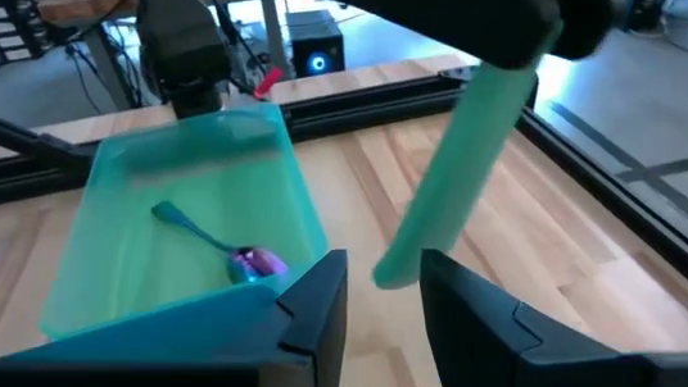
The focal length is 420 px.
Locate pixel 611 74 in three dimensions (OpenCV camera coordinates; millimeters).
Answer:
(1525, -676, 2342)

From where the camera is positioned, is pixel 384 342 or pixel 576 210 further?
pixel 576 210

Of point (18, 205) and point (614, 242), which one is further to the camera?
point (18, 205)

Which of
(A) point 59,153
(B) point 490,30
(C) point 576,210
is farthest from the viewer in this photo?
(A) point 59,153

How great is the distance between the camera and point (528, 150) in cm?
46.5

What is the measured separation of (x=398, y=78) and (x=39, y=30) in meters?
1.411

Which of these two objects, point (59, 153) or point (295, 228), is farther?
point (59, 153)

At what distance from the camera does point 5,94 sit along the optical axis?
2.805 meters

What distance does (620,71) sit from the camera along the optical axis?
237.3cm

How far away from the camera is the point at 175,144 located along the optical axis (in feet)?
1.535

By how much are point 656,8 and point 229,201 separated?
343.7cm

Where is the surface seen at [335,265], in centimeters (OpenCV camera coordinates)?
(-0.2, 1.6, 9.3)

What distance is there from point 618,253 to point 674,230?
0.160ft

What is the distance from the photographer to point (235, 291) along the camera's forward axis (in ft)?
0.856

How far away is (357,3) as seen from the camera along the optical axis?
0.090 metres

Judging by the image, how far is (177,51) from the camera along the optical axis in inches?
16.07

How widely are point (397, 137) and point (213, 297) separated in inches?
12.65

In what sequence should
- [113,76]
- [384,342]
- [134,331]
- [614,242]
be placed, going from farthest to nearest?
[113,76], [614,242], [384,342], [134,331]

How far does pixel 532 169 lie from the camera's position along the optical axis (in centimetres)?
43.7

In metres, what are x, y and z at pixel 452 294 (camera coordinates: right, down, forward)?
(0.021, 0.020, 0.081)

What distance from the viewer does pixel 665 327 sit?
0.927 ft

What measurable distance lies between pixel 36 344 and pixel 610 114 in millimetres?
2360

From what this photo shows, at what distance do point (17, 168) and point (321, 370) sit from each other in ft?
1.916
